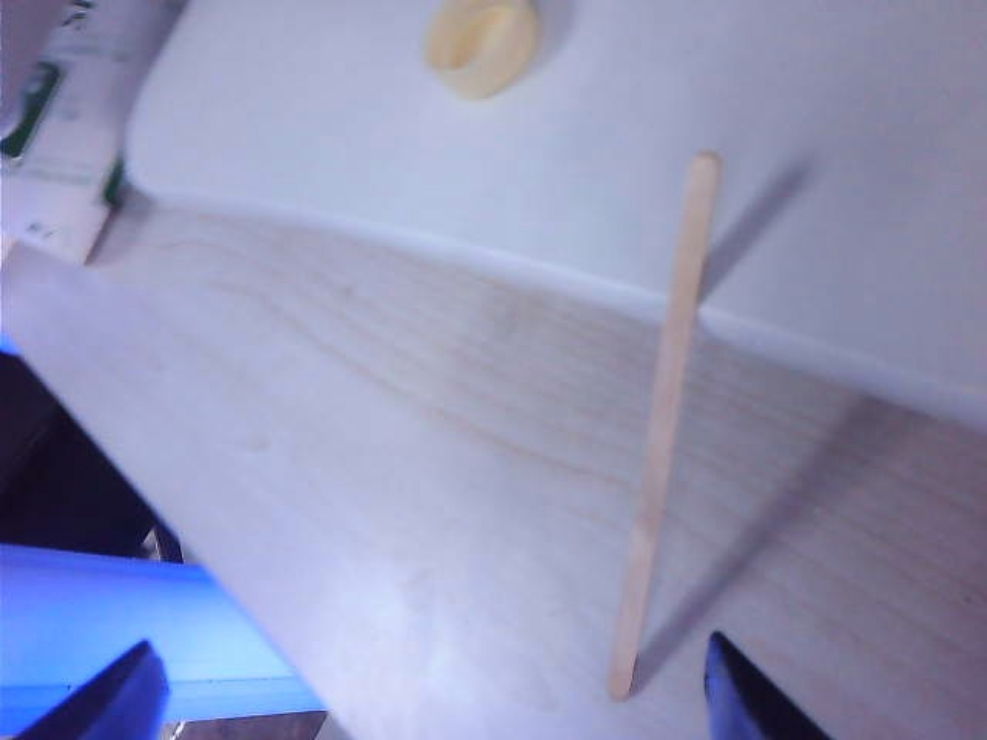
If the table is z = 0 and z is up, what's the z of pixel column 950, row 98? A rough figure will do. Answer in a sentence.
Its height is 2 inches.
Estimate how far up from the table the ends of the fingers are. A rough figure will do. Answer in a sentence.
The tips are 4 inches up.
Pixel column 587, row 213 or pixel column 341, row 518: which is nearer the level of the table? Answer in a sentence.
It's pixel column 341, row 518.
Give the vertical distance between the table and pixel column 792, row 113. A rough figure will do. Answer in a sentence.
It's 2 inches up.
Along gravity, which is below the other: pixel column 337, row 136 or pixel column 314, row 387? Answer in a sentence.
It's pixel column 314, row 387.
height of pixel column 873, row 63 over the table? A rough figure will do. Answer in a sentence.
It's 2 inches up.
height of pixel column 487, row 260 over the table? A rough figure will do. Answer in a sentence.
Its height is 2 inches.
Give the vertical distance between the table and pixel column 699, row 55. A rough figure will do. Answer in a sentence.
Its height is 2 inches.
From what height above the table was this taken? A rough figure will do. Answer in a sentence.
The camera is at 8 inches.
